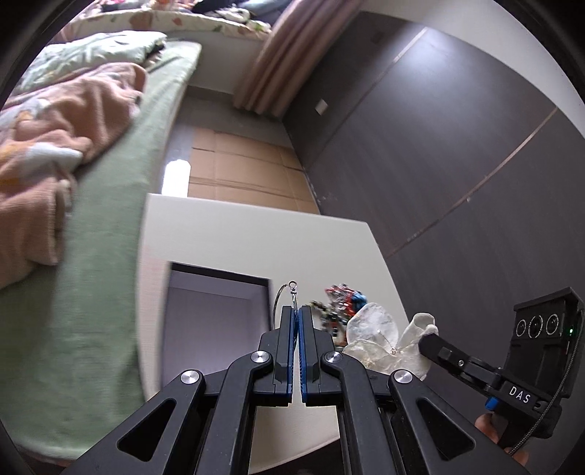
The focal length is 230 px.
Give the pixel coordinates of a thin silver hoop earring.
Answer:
(280, 301)

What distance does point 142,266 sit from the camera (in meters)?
0.214

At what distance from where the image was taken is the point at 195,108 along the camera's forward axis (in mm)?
1170

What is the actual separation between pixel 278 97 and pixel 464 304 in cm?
167.4

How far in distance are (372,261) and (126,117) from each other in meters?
0.558

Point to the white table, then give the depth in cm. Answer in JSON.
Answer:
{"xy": [256, 234], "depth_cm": 32.5}

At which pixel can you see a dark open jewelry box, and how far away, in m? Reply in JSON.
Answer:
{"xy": [216, 314], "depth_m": 0.233}

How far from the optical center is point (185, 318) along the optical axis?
212 mm

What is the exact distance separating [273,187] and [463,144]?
897 millimetres

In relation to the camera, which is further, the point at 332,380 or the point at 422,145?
the point at 422,145

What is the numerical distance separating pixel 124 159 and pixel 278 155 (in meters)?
1.149

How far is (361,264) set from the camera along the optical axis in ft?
1.339

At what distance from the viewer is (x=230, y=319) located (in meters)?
0.239

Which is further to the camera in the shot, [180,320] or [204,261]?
[204,261]

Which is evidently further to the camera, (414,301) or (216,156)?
(216,156)

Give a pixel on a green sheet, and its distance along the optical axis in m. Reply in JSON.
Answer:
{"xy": [110, 256], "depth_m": 0.196}

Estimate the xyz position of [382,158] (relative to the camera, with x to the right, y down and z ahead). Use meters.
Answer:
(0.374, -0.406, 0.844)

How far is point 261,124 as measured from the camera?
4.708 feet

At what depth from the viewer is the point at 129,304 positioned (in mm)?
189

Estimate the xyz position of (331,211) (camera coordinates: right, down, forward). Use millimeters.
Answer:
(189, -216, 1118)

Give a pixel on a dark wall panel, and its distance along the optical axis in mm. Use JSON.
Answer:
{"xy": [457, 164], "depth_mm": 567}

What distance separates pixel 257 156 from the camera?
120.1 centimetres
